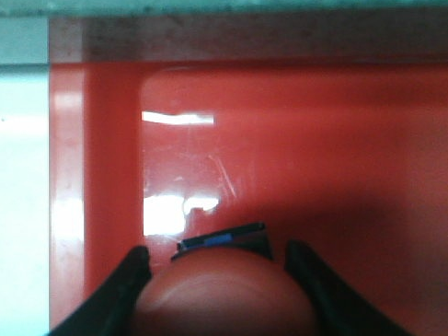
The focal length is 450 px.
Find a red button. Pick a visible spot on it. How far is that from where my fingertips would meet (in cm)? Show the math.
Where the fingertips would meet: at (224, 279), depth ~ 11.7 cm
Red button: at (223, 319), depth ~ 8.3 cm
Forward = object depth - fingertip depth = 8.3 - 11.7 = -3.4 cm
Right of the fingertips ~ -0.1 cm
Down from the fingertips ~ -0.2 cm
Distance = sqrt(forward**2 + right**2 + down**2) = sqrt((-3.4)**2 + (-0.1)**2 + (-0.2)**2) = 3.4 cm
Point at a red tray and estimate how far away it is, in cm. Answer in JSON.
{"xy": [339, 157], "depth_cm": 17.7}
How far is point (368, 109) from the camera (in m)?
0.18
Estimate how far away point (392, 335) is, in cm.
7.3
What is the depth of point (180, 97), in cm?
17.9
